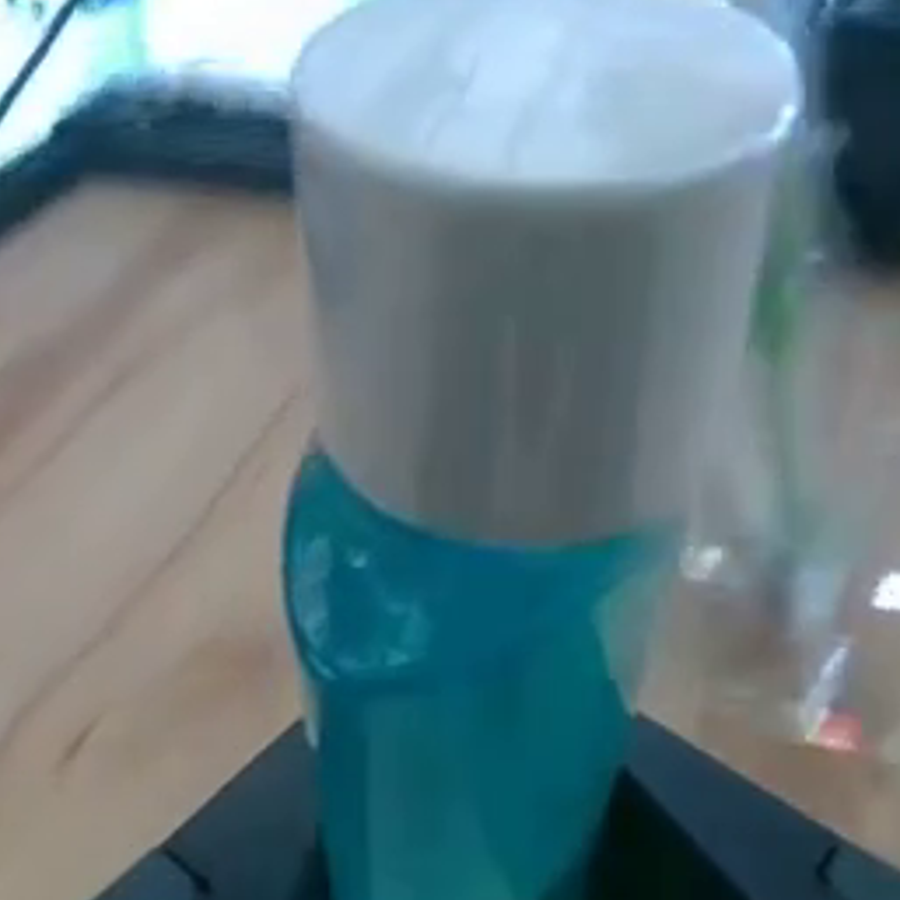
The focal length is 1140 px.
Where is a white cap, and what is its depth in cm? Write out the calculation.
Pixel: (548, 110)
Edge pixels: (309, 257), (758, 257)
Apparent span = 758 - 309 = 449 px
Physical span ≈ 2.0 cm
Depth = focal length · physical span / apparent span = 1140 · 2.0 / 449 = 5.1 cm
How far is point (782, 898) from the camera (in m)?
0.07
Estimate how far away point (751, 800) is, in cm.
8.2
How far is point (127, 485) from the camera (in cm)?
35.5
